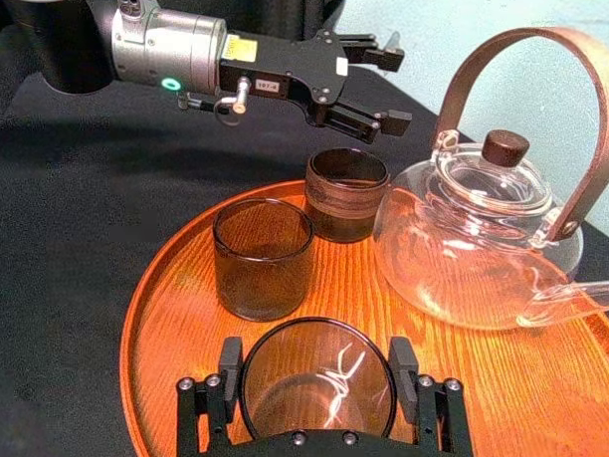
more distant: the surface at (324, 220) or the surface at (426, 309) ... the surface at (324, 220)
the surface at (134, 346) observed depth ... 24.3 centimeters
lens-to-surface at (501, 203) distance ... 24.6 centimeters
the surface at (93, 432) camera depth ... 20.6 centimeters
the surface at (173, 108) camera depth ... 55.7 centimeters
